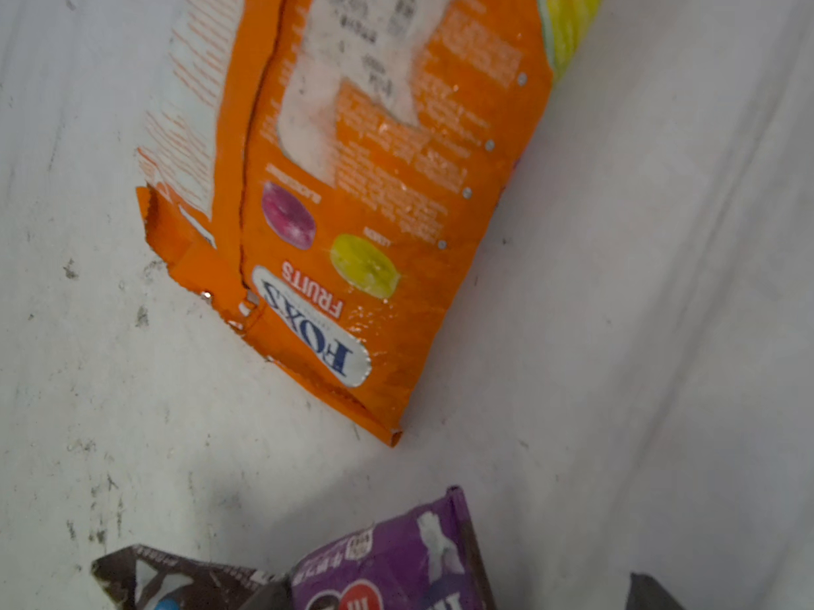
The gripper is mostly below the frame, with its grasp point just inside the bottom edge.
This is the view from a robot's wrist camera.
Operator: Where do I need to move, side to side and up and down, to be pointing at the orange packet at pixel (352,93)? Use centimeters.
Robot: 2.0 cm to the left and 9.0 cm up.
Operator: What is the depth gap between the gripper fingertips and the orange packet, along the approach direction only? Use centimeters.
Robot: Looks like 4.7 cm.
